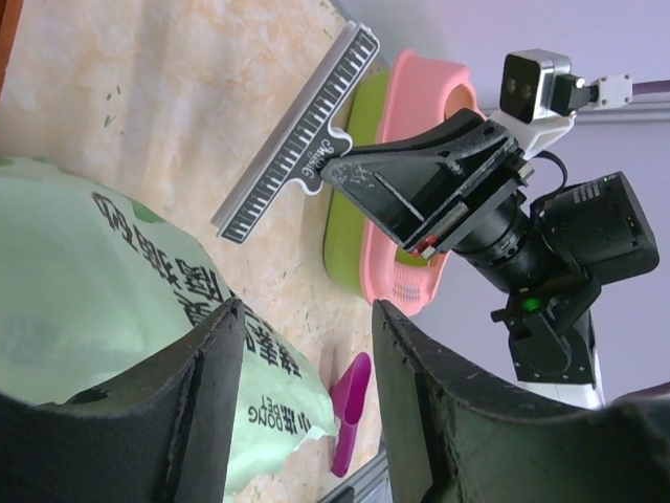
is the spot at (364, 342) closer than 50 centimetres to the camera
no
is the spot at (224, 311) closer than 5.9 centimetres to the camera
no
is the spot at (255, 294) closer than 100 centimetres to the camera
yes
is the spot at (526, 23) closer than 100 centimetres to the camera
yes
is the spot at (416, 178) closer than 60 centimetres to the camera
yes
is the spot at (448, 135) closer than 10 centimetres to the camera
no
